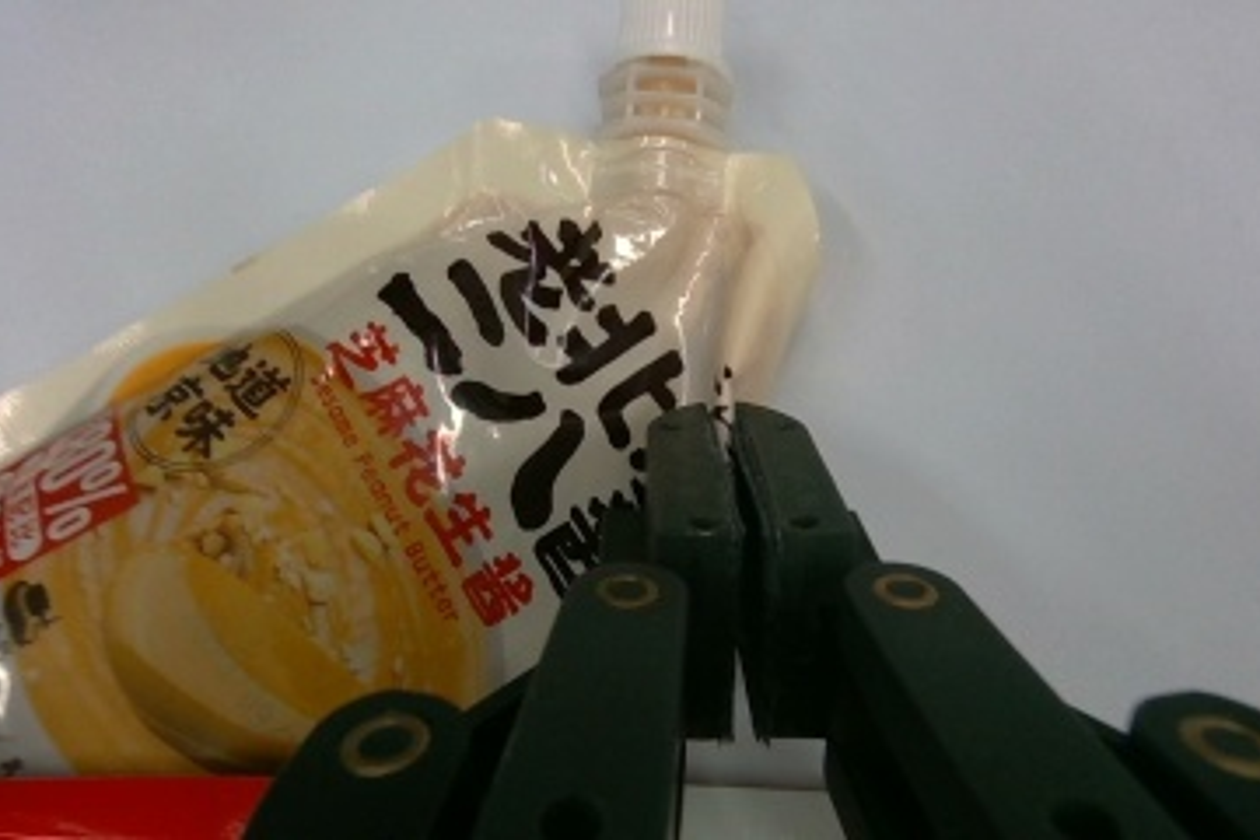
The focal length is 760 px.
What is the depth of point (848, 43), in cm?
14.0
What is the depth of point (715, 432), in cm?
9.4
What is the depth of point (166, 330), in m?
0.13
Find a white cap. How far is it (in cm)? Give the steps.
Pixel: (687, 36)
Edges: (621, 38), (719, 38)
Span in the image = 719 - 621 = 98 px
Real span ≈ 1.5 cm
Distance = focal length × real span / span in the image = 760 × 1.5 / 98 = 11.6 cm
